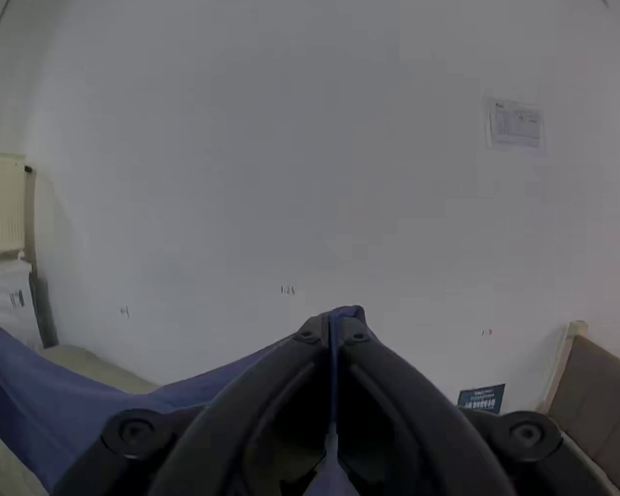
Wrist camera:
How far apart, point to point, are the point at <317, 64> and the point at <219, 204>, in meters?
0.493m.
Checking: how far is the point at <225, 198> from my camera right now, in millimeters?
769mm.
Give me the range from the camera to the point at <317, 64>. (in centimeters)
67.4cm.
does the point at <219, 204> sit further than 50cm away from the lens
Yes.
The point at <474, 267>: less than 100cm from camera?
Yes.
